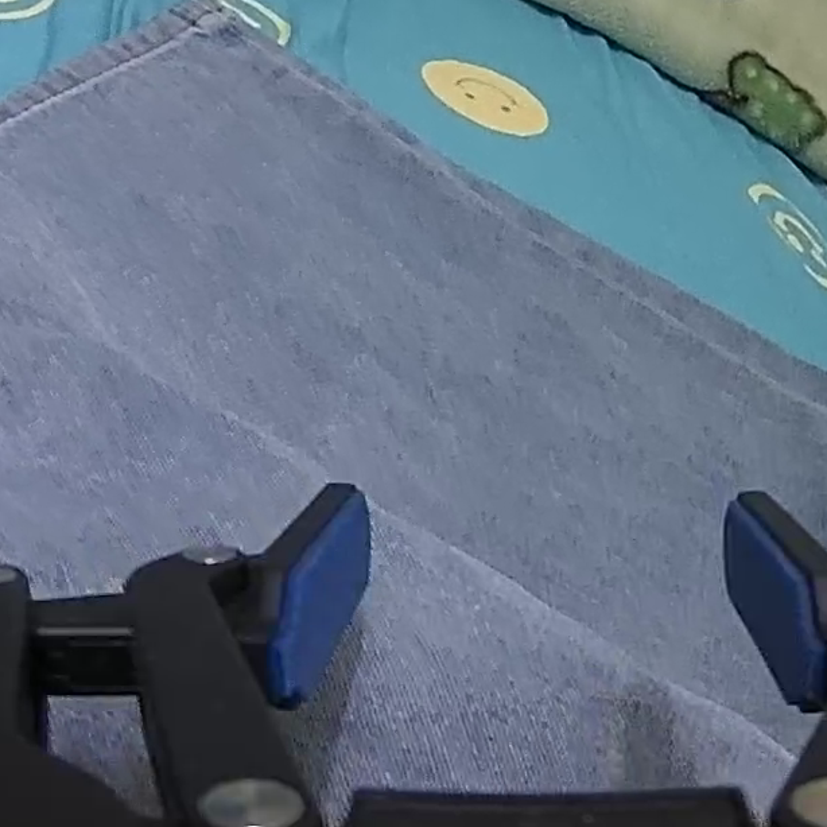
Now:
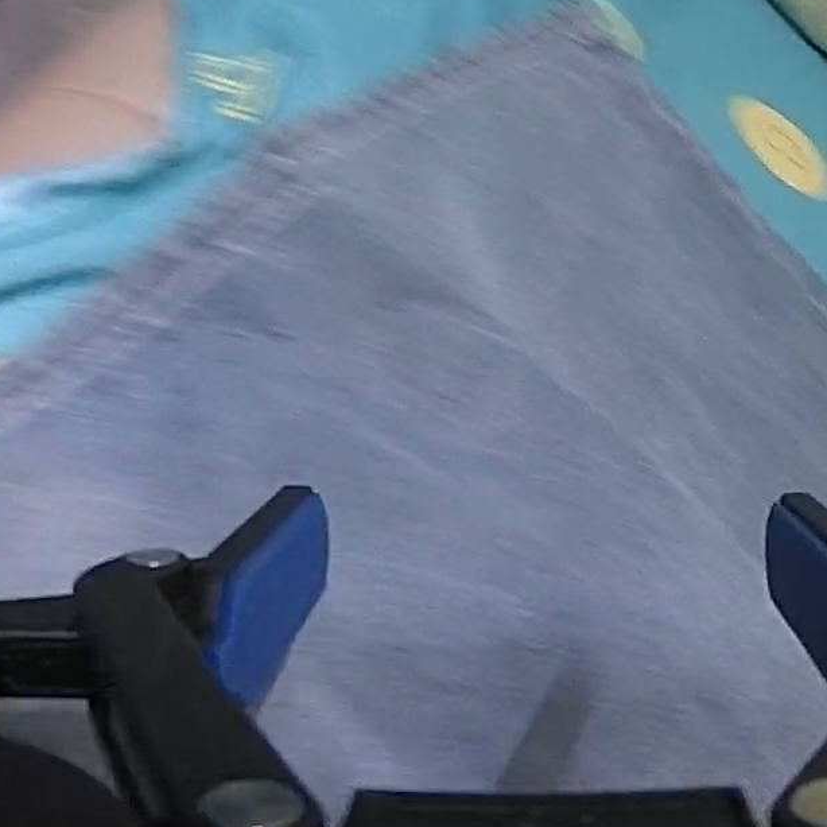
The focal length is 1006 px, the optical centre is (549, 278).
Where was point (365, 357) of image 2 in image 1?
out of view
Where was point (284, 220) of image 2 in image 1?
out of view
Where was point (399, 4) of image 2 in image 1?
[5, 49]
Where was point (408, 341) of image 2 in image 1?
out of view
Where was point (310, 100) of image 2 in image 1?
out of view
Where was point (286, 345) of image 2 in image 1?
out of view
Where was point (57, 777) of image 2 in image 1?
on the gripper
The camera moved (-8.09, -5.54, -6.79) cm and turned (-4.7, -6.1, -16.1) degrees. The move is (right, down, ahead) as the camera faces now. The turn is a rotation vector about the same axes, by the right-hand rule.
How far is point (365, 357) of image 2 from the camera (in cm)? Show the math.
Same point in image 1: out of view, so can't triangulate
Estimated depth ≈ 29.0 cm
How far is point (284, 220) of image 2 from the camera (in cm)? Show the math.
Same point in image 1: out of view, so can't triangulate
Estimated depth ≈ 30.0 cm
